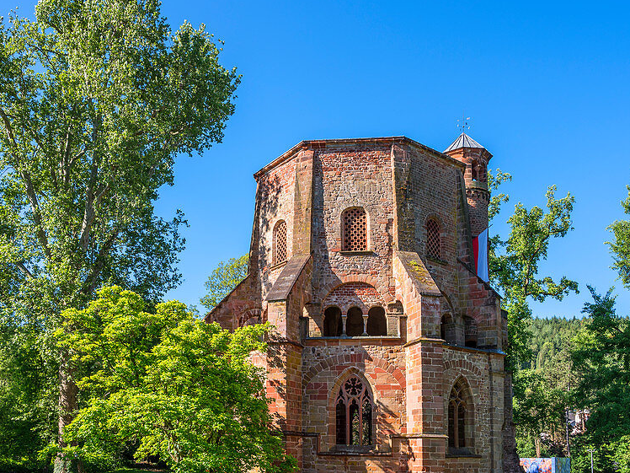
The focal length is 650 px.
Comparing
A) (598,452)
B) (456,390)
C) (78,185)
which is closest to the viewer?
(456,390)

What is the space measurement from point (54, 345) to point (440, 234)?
14.9 m

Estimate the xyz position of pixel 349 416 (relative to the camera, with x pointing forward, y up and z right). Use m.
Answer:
(21.66, -6.00, 1.16)

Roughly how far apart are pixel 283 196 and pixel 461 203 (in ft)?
23.8

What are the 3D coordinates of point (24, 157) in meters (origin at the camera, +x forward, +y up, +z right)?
(25.48, 3.18, -11.65)

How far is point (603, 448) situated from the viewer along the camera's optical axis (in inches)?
1149

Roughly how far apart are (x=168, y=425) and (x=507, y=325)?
51.2 ft

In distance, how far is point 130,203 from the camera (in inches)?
977

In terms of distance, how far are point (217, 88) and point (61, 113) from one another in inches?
255

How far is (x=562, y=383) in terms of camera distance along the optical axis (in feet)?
220

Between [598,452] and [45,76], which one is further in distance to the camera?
[598,452]

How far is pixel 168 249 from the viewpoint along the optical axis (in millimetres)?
27951

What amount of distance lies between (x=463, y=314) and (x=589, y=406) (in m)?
8.85

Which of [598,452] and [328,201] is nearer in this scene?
[328,201]

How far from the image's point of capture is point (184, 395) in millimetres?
15707

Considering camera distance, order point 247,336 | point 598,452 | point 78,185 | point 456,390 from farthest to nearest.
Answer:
point 598,452 > point 78,185 > point 456,390 > point 247,336

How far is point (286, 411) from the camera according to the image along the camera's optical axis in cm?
2033

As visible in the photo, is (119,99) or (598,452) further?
(598,452)

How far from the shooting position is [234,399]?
17.1 meters

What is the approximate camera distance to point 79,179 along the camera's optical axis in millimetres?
26641

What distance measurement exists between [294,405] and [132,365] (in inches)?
233

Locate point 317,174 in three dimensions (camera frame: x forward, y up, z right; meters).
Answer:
(24.65, 2.36, 0.07)

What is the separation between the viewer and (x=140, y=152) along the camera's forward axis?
85.0 ft
